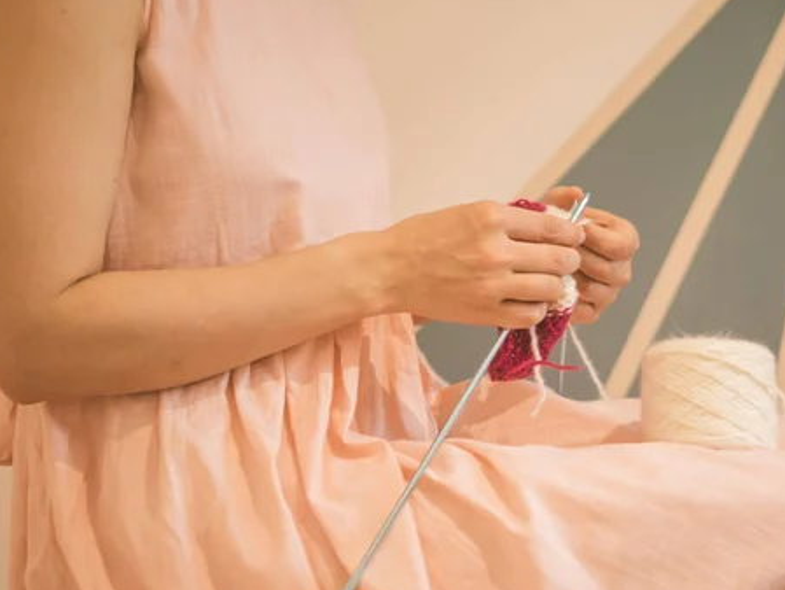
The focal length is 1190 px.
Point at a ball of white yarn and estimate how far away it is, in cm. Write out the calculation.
Pixel: (710, 393)
Edge pixels: (640, 384), (782, 401)
Apparent size = sqrt((782 - 640)^2 + (401 - 384)^2) = 143 px
Physical size: about 10.2 cm
Depth = focal length * physical size / apparent size = 1190 * 10.2 / 143 = 84.9 cm
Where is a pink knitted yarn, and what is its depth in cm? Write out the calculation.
Pixel: (521, 338)
Edge pixels: (521, 379), (546, 207)
Apparent size = sqrt((546 - 521)^2 + (379 - 207)^2) = 174 px
Physical size: about 12.4 cm
Depth = focal length * physical size / apparent size = 1190 * 12.4 / 174 = 84.8 cm
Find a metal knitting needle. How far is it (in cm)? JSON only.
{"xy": [427, 463], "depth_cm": 73.4}
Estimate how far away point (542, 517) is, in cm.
70.2
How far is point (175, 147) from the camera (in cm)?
76.1
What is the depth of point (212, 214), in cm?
77.4
